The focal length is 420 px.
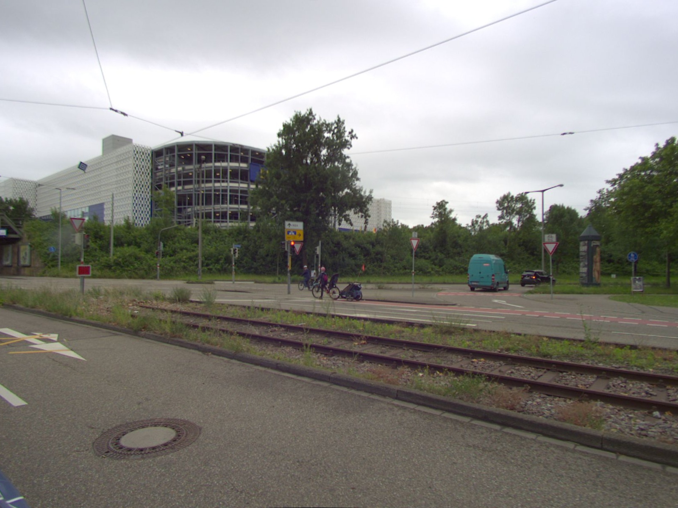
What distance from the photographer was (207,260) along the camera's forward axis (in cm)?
5197

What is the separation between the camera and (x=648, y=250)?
67.0 m

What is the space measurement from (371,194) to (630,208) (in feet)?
95.4

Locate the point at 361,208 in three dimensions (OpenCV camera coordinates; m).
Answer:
(2.88, -5.86, 56.10)

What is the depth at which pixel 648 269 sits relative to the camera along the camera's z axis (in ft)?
240

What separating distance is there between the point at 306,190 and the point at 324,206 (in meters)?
3.32

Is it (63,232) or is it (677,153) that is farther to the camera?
(63,232)

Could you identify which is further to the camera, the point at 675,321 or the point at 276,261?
the point at 276,261

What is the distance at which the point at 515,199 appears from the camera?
2733 inches

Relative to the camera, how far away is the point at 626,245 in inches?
2646

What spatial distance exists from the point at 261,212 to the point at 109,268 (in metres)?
22.0

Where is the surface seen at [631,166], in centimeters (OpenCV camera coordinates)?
(2749, -804, 4142)

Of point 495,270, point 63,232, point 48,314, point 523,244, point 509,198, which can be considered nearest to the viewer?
point 48,314

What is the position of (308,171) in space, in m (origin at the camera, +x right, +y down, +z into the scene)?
(-3.80, -9.95, 52.12)

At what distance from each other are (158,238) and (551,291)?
46083 millimetres

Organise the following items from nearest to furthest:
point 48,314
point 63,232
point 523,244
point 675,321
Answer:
point 48,314 → point 675,321 → point 63,232 → point 523,244

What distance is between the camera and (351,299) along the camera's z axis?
19741 mm

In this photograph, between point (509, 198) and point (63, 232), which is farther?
point (509, 198)

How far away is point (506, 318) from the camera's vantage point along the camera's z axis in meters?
13.7

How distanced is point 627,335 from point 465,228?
49.9 m

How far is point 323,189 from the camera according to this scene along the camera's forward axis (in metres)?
50.3

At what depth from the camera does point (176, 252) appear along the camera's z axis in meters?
50.7

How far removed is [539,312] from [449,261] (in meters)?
50.4
